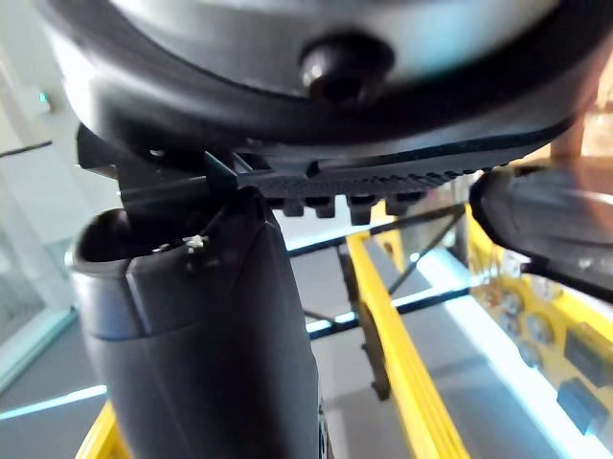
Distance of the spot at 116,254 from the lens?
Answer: About 6.5 centimeters from the camera.
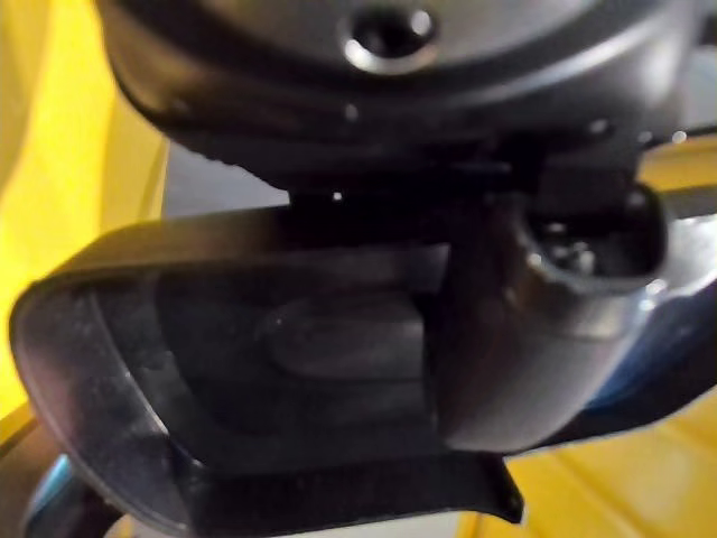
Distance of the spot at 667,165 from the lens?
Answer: About 11.4 centimeters from the camera.
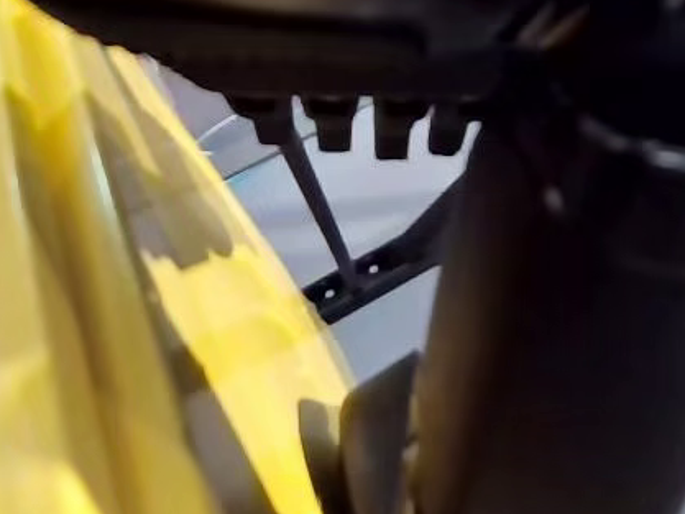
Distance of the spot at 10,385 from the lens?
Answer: About 5.7 centimeters from the camera.
